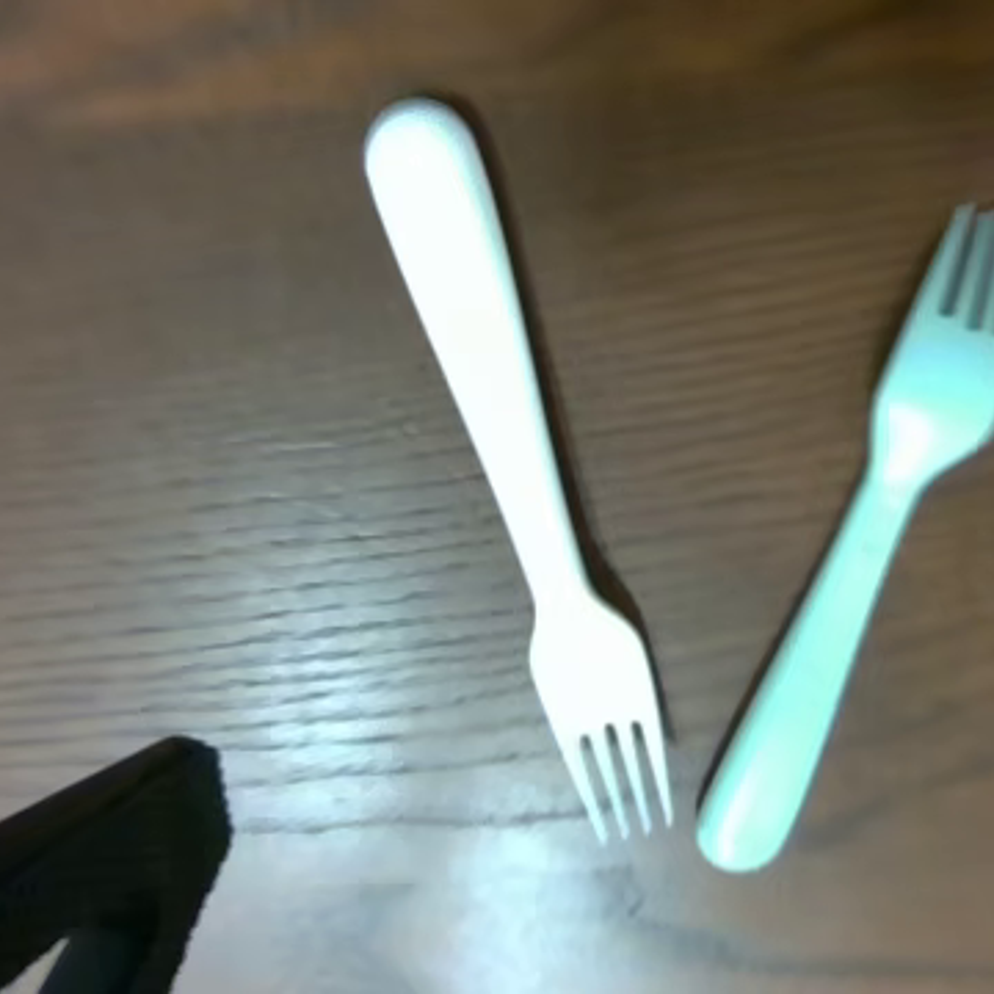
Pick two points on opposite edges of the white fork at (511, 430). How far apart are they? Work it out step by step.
True span: about 17.2 cm
Edge pixels: (402, 102), (645, 833)
Apparent span = sqrt((645 - 402)^2 + (833 - 102)^2) = 770 px
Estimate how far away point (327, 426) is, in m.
0.191
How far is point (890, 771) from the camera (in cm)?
21.7
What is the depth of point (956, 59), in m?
0.175
